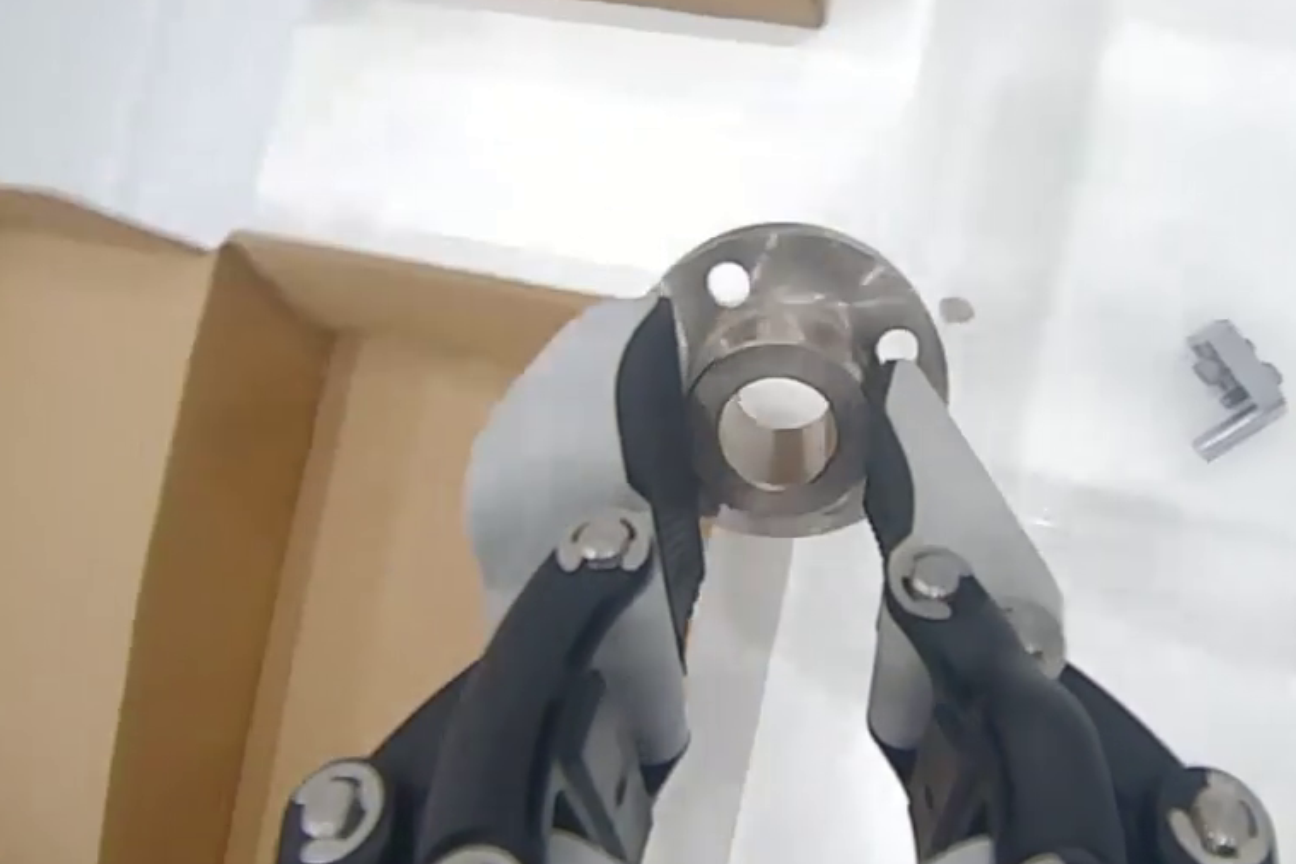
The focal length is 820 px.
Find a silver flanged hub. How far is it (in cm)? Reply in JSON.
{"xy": [784, 315], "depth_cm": 13.8}
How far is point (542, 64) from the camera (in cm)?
38.5
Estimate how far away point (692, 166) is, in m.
0.367
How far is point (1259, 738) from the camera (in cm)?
30.3
